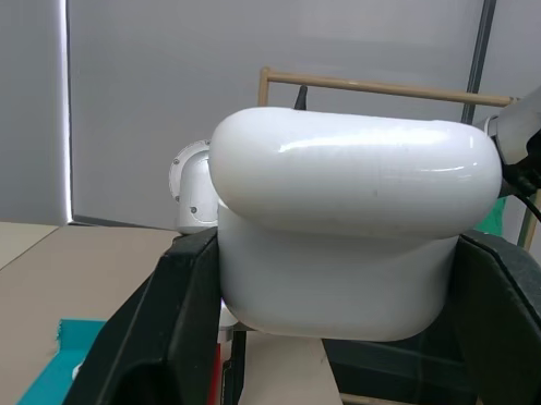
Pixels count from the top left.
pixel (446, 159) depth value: 0.072 metres.
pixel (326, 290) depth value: 0.090 metres.
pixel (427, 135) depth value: 0.075 metres.
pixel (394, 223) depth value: 0.075 metres.
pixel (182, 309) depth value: 0.067 metres.
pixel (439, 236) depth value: 0.077 metres.
